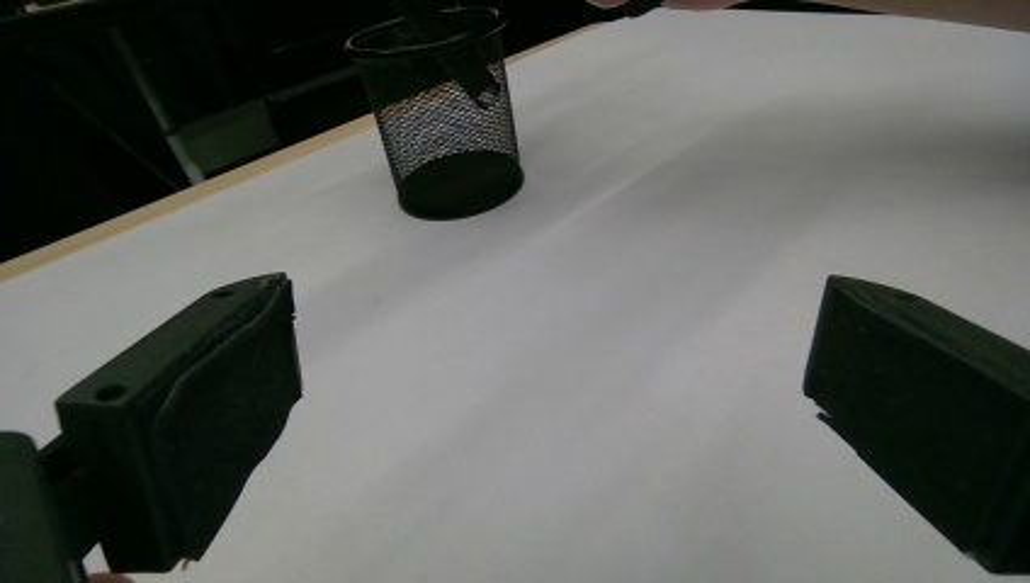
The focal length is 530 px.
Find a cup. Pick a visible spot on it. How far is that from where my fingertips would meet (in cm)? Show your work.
Where the fingertips would meet: pixel (562, 301), depth ≈ 11.2 cm
Cup: pixel (443, 115), depth ≈ 28.7 cm
Ahead = object depth − fingertip depth = 28.7 − 11.2 = 17.5 cm
Right of the fingertips ≈ -4.9 cm
Down from the fingertips ≈ -9.8 cm
Total distance = √(ahead² + right² + down²) = √(17.5² + (-4.9)² + (-9.8)²) = 20.6 cm
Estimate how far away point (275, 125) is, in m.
1.31
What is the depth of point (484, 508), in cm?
17.0
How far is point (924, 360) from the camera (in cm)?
7.1
